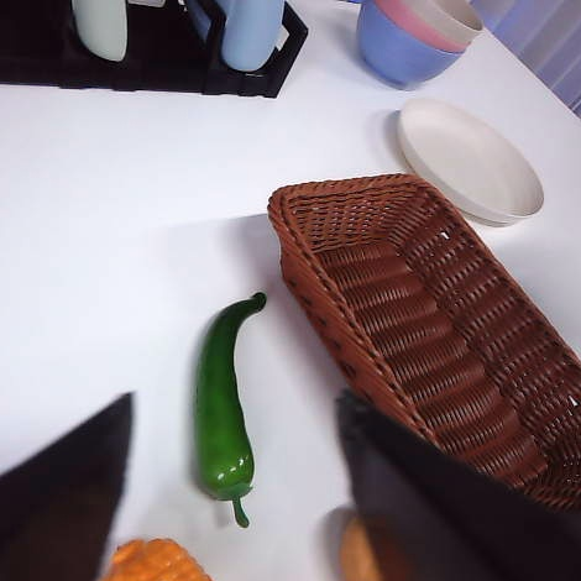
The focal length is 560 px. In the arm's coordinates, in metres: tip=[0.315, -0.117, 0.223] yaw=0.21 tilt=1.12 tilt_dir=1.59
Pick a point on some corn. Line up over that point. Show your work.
Corn: pixel (146, 568)
Spot straight below the gripper: below the image
Gap right in the image ≈ 0.014 m
Gap up in the image ≈ 0.007 m
Image right, in the arm's axes = (cos(yaw), sin(yaw)) = (cos(0.21), sin(0.21)) = (0.978, 0.208)
Image up, in the arm's axes = (-sin(yaw), cos(yaw)) = (-0.208, 0.978)
Move = gap right × image right + gap up × image up = 0.014 × (0.978, 0.208) + 0.007 × (-0.208, 0.978) = (0.012, 0.010) m
New position = tip + move = (0.315, -0.117) + (0.012, 0.010) = (0.327, -0.107) m
Distance to move = √(0.012² + 0.010²) = 0.016 m
Lined up to begin with (within 0.02 m)? 0.016 < 0.02, so yes
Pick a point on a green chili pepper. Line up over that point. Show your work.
Green chili pepper: pixel (225, 464)
Spot straight below the gripper: below the image
Gap right in the image ≈ 0.053 m
Gap up in the image ≈ 0.065 m
Image right, in the arm's axes = (cos(yaw), sin(yaw)) = (cos(0.21), sin(0.21)) = (0.978, 0.208)
Image up, in the arm's axes = (-sin(yaw), cos(yaw)) = (-0.208, 0.978)
Move = gap right × image right + gap up × image up = 0.053 × (0.978, 0.208) + 0.065 × (-0.208, 0.978) = (0.038, 0.075) m
New position = tip + move = (0.315, -0.117) + (0.038, 0.075) = (0.353, -0.042) m
Distance to move = √(0.038² + 0.075²) = 0.084 m
Lined up to begin with (within 0.02 m)? 0.084 ≥ 0.02, so no
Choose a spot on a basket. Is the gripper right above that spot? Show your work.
Basket: pixel (432, 333)
Spot straight below the gripper: below the image
Gap right in the image ≈ 0.233 m
Gap up in the image ≈ 0.210 m
Image right, in the arm's axes = (cos(yaw), sin(yaw)) = (cos(0.21), sin(0.21)) = (0.978, 0.208)
Image up, in the arm's axes = (-sin(yaw), cos(yaw)) = (-0.208, 0.978)
Move = gap right × image right + gap up × image up = 0.233 × (0.978, 0.208) + 0.210 × (-0.208, 0.978) = (0.184, 0.254) m
New position = tip + move = (0.315, -0.117) + (0.184, 0.254) = (0.499, 0.137) m
Distance to move = √(0.184² + 0.254²) = 0.314 m
Lined up (within 0.02 m)? 0.314 ≥ 0.02, so no
